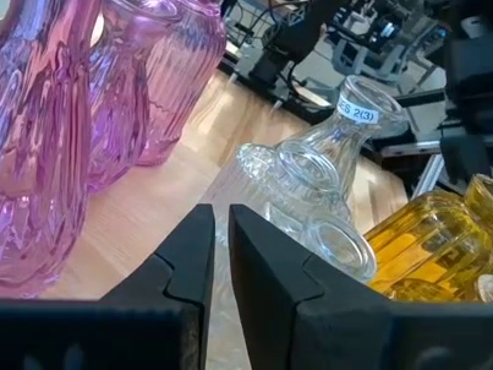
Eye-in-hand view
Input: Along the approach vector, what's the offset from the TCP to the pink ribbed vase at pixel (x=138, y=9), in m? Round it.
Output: About 0.09 meters.
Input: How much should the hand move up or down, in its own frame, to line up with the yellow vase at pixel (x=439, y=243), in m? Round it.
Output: The TCP, moving up or down in the gripper's frame to center on the yellow vase at pixel (x=439, y=243), needs to go 0.05 meters down.
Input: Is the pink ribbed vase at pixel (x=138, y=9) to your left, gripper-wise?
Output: yes
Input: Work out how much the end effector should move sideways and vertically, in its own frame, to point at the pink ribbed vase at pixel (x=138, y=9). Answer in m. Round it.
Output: Move the gripper 0.03 meters to the left and 0.06 meters up.
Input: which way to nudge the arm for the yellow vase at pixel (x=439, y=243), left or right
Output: Right, as far as I can tell.
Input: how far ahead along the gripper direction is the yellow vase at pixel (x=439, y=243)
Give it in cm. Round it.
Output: Something like 7 centimeters.
